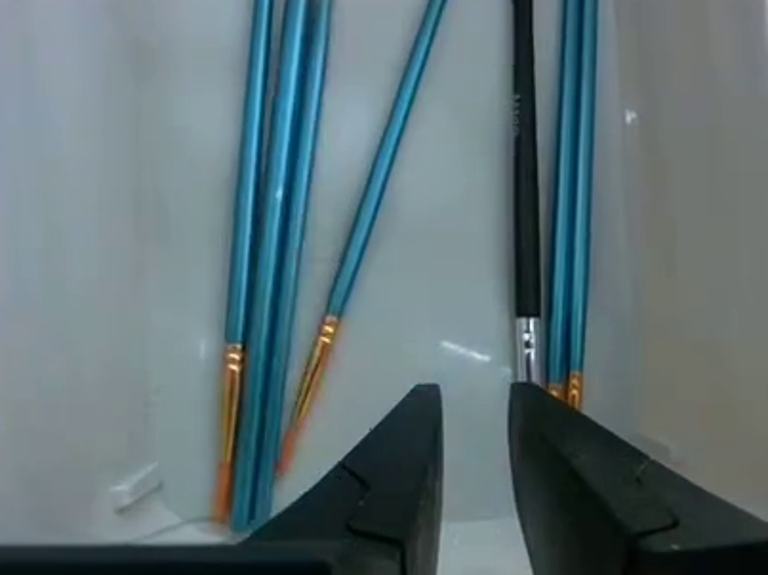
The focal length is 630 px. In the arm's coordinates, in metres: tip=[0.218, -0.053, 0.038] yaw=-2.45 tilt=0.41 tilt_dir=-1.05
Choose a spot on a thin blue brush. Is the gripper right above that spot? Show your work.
Thin blue brush: pixel (262, 326)
Spot straight below the gripper: (452, 399)
Offset right in the image ≈ -0.049 m
Offset up in the image ≈ 0.018 m
Image right, in the arm's axes = (cos(yaw), sin(yaw)) = (cos(-2.45), sin(-2.45)) = (-0.770, -0.638)
Image up, in the arm's axes = (-sin(yaw), cos(yaw)) = (0.638, -0.770)
Move = offset right × image right + offset up × image up = -0.049 × (-0.770, -0.638) + 0.018 × (0.638, -0.770) = (0.049, 0.017) m
Target = tip + move = (0.218, -0.053) + (0.049, 0.017) = (0.267, -0.036) m
Distance to move = √(0.049² + 0.017²) = 0.052 m
Lined up (within 0.02 m)? 0.052 ≥ 0.02, so no
